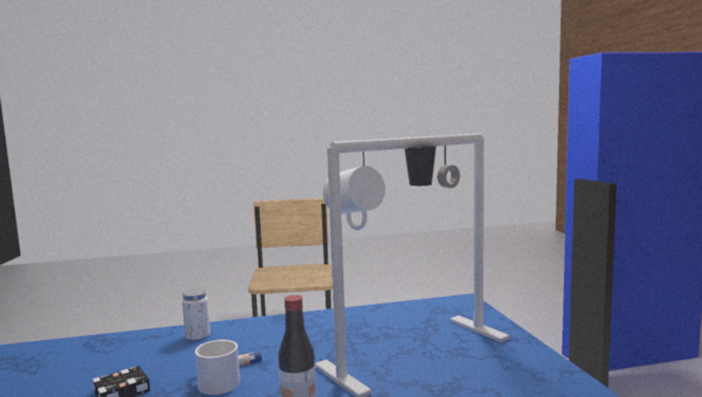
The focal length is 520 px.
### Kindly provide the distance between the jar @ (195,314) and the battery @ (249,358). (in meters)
Roughly 0.21 meters

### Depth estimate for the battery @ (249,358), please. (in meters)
Roughly 1.12 meters

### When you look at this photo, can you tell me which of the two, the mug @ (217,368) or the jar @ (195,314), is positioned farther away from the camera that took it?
The jar

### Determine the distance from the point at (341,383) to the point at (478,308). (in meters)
Roughly 0.41 meters

